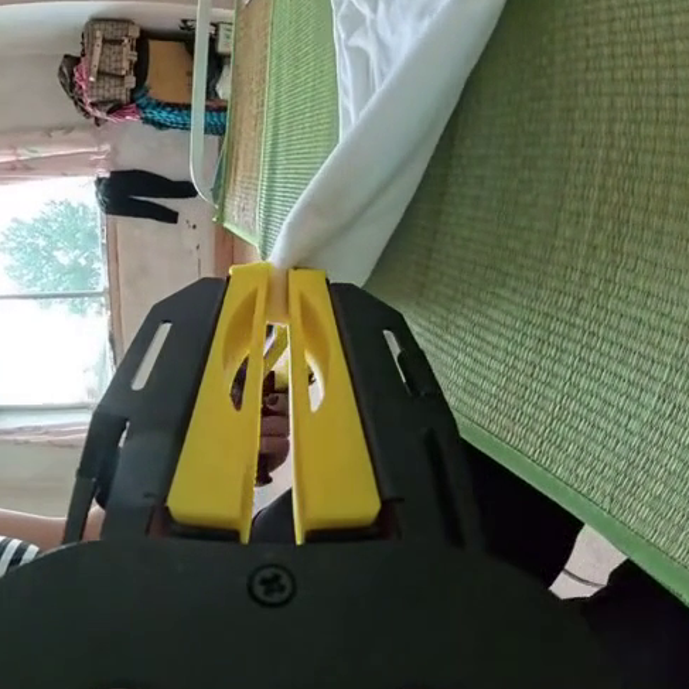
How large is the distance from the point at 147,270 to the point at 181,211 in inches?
22.58

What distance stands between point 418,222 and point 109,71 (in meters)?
2.247

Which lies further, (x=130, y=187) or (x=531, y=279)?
(x=130, y=187)

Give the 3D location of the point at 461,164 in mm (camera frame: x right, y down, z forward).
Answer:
(93, -131, 276)

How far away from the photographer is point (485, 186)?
261 mm

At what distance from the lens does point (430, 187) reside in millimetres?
307

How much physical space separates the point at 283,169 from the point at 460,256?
0.402 metres

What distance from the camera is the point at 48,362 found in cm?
302.1

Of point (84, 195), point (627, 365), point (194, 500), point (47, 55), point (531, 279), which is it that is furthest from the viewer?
point (84, 195)

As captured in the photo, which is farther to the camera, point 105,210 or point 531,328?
point 105,210

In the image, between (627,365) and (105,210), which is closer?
(627,365)

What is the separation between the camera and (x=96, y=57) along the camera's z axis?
1474 mm

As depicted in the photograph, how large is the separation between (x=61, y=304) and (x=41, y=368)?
0.715m

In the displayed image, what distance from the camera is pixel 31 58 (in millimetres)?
1712

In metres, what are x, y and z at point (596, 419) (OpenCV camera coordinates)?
(0.146, 0.047, 0.208)

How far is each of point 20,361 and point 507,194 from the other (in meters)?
4.068

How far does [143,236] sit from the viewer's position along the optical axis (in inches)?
108.50

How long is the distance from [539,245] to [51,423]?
4012 millimetres

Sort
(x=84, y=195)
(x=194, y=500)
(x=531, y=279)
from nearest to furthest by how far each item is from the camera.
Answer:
(x=194, y=500) < (x=531, y=279) < (x=84, y=195)

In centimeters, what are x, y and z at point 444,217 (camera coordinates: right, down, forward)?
(8.2, -9.8, 30.1)

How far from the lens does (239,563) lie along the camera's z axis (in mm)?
51

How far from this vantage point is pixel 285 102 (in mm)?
552

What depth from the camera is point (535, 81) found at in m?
0.208
